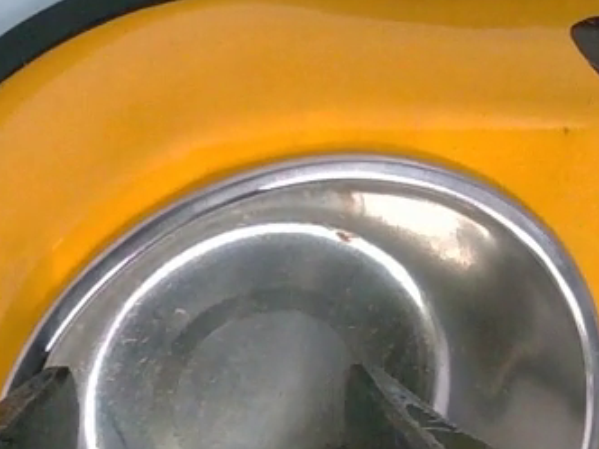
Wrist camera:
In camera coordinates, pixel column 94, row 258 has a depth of 13.2 cm.
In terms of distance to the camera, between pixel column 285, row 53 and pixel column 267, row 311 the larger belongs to pixel column 267, row 311.
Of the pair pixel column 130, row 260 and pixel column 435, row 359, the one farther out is pixel column 435, row 359.
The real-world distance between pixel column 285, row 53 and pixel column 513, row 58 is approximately 4.6 cm.
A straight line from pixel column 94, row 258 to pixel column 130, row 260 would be 0.7 cm long.
